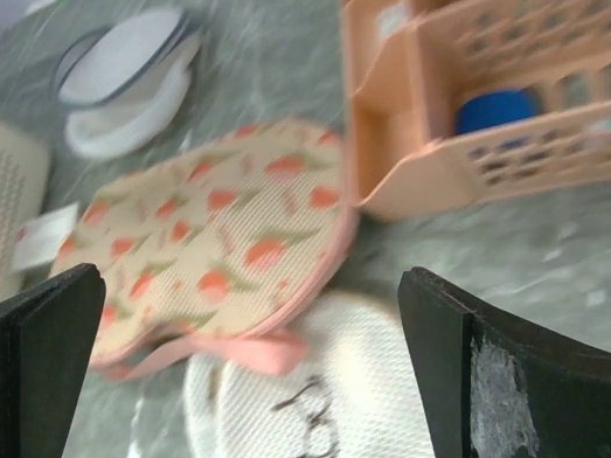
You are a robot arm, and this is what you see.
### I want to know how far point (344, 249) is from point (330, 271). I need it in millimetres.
17 mm

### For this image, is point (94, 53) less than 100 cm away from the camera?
yes

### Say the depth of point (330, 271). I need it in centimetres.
32.5 cm

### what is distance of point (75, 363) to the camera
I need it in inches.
4.9 in

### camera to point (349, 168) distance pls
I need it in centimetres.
34.5 cm

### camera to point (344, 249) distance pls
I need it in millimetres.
327 mm

